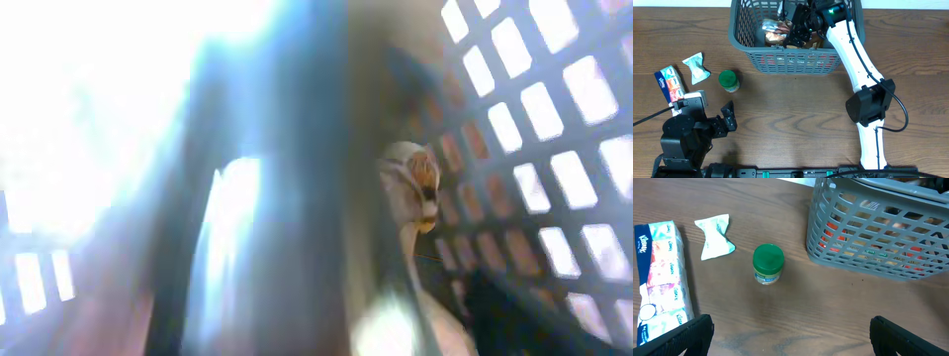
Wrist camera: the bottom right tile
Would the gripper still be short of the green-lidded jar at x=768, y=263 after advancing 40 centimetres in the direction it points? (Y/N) N
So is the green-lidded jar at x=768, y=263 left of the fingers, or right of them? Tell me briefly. Hmm, left.
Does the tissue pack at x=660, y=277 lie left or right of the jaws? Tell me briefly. Left, that's it.
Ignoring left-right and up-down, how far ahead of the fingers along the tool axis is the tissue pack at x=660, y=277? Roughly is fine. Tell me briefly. The tissue pack at x=660, y=277: 19 centimetres.
